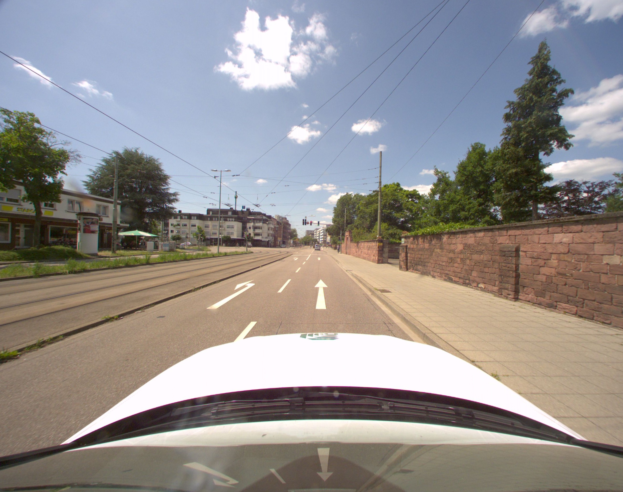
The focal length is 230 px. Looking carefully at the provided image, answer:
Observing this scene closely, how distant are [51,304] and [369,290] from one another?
8.47 m

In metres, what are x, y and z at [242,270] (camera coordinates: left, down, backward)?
(4.36, 1.52, -13.79)

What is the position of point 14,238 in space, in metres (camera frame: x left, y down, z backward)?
(30.19, -0.63, -23.36)

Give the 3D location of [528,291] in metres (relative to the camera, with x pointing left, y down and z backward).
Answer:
(-5.08, 1.10, -5.56)

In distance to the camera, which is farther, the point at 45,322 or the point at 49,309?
the point at 49,309

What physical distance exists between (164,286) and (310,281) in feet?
17.7

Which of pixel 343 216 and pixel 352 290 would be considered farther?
pixel 343 216

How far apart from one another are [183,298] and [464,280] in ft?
29.9

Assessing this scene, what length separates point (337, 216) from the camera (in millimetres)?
55060

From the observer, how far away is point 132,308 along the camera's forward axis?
18.1 ft

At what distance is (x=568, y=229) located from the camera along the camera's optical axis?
471cm

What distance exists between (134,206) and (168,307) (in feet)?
150

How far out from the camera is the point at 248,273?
13183 millimetres

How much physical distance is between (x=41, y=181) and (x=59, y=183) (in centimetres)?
179

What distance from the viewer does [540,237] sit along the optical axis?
5.30m

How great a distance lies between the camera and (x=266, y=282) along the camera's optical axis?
31.7 ft

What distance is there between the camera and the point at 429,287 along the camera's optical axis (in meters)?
7.76

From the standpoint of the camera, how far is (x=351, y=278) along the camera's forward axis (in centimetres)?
1069

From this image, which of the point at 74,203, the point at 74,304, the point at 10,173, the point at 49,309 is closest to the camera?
the point at 49,309

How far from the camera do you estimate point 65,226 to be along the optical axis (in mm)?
28008

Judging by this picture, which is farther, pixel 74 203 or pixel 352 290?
pixel 74 203

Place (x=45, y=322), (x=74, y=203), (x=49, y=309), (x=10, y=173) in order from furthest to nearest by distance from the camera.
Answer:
(x=74, y=203) > (x=10, y=173) > (x=49, y=309) > (x=45, y=322)

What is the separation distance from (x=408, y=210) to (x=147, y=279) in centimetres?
3918
